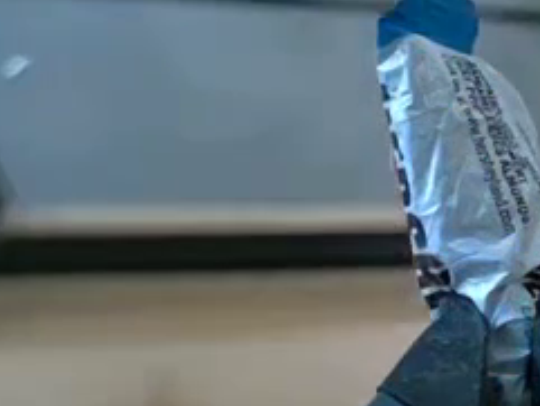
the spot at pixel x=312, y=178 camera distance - 156.4 cm
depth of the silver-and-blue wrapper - 9.0 cm
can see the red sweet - no
